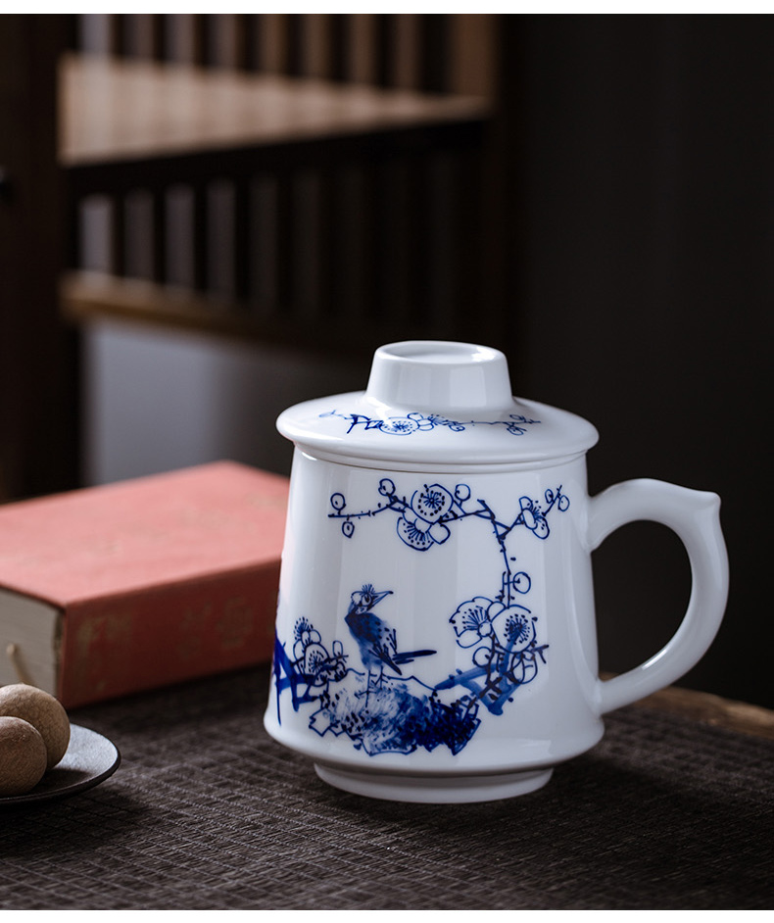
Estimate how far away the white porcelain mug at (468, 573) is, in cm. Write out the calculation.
Endpoints: (281, 570), (730, 573)
True span: about 12.5 cm
Span in pixels = sqrt((730 - 281)^2 + (573 - 570)^2) = 449 px
Focal length: about 3390 px
Distance from the camera = focal length * true span / span in pixels = 3390 * 12.5 / 449 = 94.4 cm
